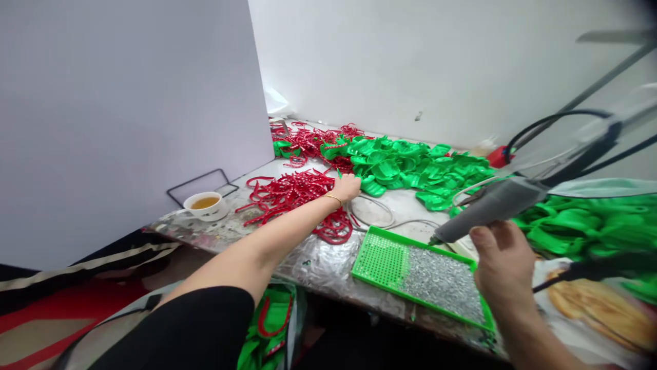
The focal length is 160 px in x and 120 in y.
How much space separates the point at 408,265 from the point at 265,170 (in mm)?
611

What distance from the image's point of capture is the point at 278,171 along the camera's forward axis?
64.2 cm

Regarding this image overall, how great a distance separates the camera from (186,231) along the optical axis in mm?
396

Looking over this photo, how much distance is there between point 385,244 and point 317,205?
228mm

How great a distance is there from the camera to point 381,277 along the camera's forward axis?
1.094ft

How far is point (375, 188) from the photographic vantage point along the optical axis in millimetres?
572

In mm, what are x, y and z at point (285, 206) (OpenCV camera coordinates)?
(-131, 86, 454)

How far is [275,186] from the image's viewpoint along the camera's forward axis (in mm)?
528

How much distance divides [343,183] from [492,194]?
0.300 metres

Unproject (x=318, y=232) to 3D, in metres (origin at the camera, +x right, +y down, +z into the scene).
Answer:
(-0.034, 0.164, 0.412)

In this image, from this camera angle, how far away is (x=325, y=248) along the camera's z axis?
387 mm

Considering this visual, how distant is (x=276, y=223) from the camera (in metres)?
0.253

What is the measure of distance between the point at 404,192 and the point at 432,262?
1.040 ft

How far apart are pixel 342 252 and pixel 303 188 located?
25.2 centimetres

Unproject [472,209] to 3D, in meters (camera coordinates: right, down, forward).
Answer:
(0.194, 0.047, 0.222)

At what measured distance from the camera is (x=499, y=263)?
0.179 meters

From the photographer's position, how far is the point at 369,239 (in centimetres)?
41.2

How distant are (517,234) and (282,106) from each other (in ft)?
4.404
